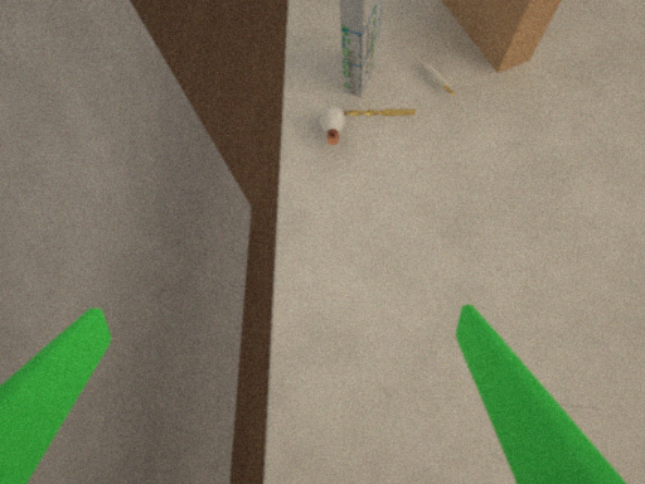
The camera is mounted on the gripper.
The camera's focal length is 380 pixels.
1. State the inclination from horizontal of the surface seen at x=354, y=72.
90°.
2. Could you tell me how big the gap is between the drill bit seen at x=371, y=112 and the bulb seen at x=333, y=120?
7 millimeters.
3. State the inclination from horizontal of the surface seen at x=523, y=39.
90°.
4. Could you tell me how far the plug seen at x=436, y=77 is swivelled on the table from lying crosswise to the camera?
57°.
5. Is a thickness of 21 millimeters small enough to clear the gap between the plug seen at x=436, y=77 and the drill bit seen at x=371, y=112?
Yes.
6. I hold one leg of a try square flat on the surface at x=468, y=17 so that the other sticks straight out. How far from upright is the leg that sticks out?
90°.
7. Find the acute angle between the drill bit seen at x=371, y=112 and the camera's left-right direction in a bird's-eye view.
3°.
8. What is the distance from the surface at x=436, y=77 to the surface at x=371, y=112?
81 millimeters.
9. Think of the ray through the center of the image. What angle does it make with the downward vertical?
21°.
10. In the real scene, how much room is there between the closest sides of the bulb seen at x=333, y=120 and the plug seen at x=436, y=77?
108 millimeters.
